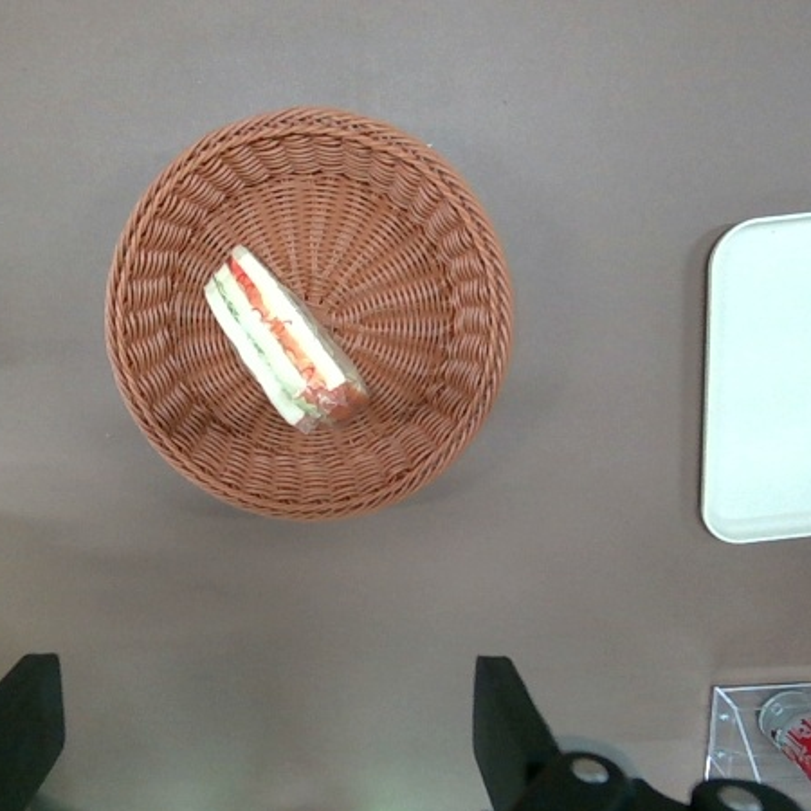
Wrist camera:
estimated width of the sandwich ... 5.4 cm.
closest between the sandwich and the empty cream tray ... The sandwich.
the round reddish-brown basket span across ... 29.1 cm.
